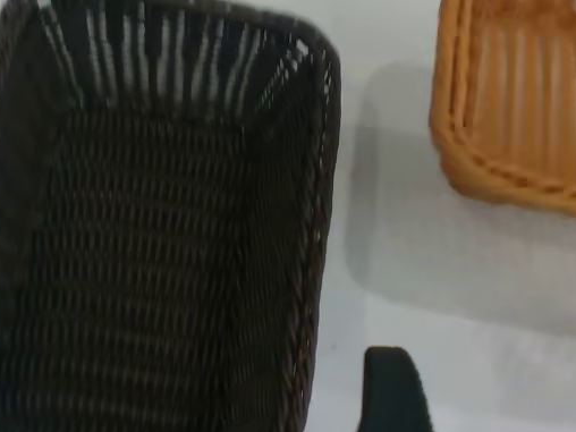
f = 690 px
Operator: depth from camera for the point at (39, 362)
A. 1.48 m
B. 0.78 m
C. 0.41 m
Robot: C
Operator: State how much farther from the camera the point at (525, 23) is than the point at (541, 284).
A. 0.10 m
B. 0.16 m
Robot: A
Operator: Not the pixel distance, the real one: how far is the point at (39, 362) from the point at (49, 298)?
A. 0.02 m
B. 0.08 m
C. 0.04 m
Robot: C
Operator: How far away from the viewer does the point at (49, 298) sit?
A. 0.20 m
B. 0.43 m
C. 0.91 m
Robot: B
